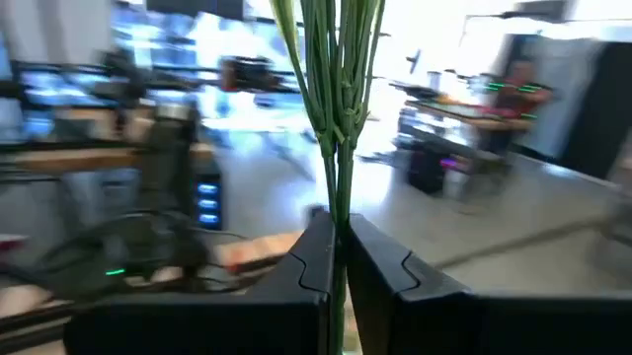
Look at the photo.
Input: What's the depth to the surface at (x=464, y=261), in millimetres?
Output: 2335 mm
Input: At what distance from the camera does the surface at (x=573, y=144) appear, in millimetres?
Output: 4023 mm
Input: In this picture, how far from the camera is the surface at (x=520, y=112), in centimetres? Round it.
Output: 327 cm
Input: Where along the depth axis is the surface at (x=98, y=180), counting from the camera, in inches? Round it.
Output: 102 in
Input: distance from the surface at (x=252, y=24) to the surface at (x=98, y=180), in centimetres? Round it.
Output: 267 cm
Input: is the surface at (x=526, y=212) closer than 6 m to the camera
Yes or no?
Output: Yes
